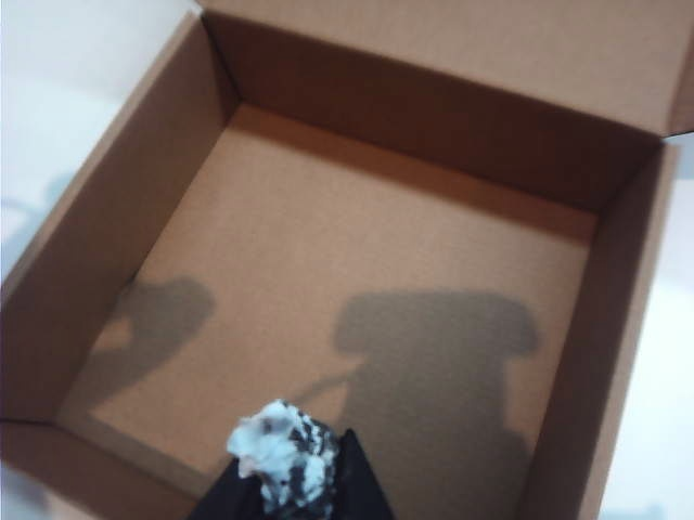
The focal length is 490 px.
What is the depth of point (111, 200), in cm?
20.9
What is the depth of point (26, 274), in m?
0.181
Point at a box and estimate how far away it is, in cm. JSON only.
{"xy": [372, 213], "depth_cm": 24.3}
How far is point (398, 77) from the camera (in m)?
0.209
